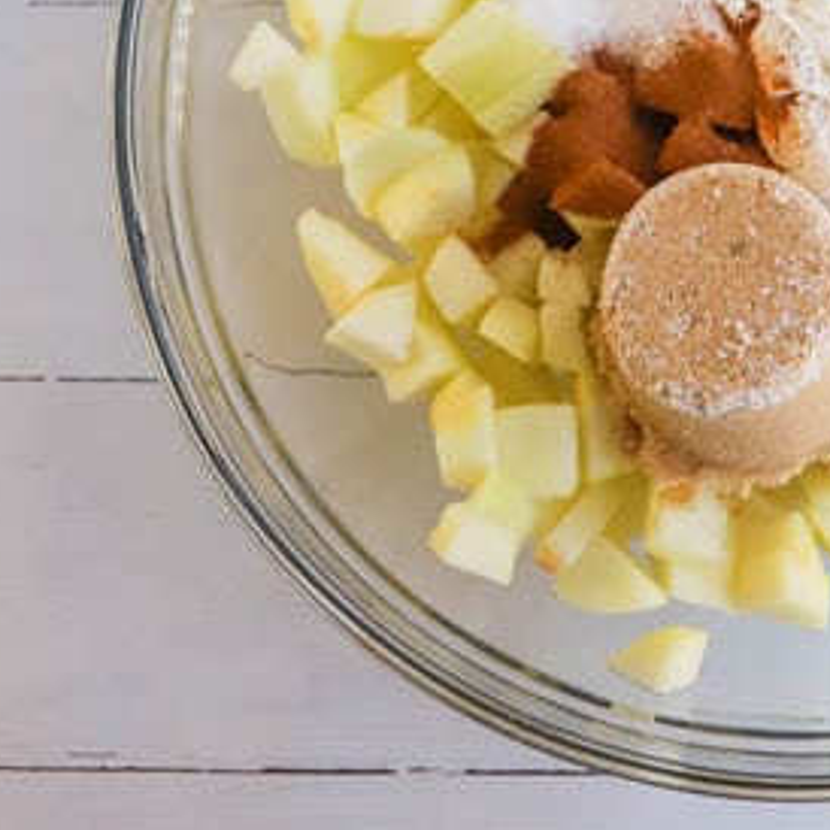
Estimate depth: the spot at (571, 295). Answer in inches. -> Looks like 19.3 in.
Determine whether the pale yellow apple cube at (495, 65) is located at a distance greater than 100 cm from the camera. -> No.
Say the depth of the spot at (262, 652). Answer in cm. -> Estimated at 54.0 cm.
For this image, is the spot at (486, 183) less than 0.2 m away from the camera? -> No.
